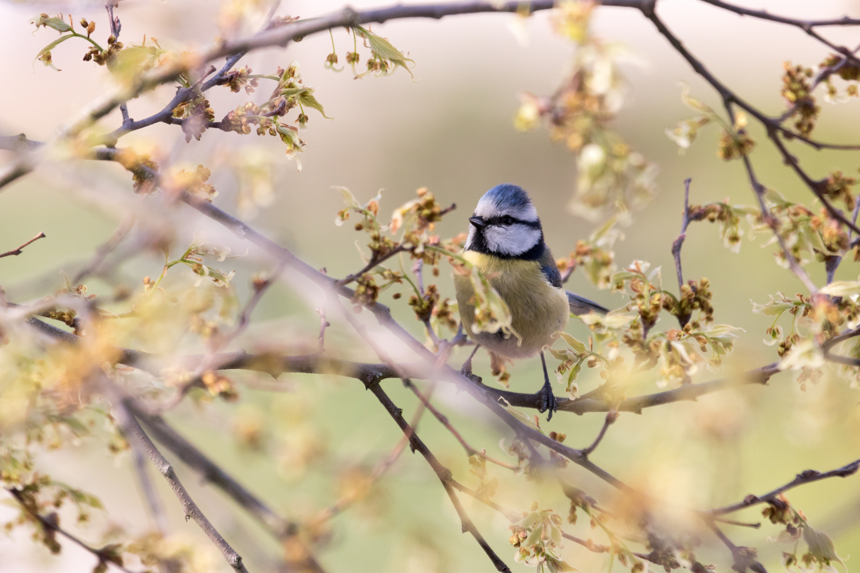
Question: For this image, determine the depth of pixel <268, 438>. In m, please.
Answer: 0.289 m

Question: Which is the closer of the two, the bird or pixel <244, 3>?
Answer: Pixel <244, 3>

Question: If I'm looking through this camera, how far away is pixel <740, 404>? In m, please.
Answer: 0.207 m

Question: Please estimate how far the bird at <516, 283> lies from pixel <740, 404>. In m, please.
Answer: 0.147 m

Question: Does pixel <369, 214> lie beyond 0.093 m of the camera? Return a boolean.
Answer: True

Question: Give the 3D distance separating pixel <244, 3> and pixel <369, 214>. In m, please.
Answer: 0.059 m

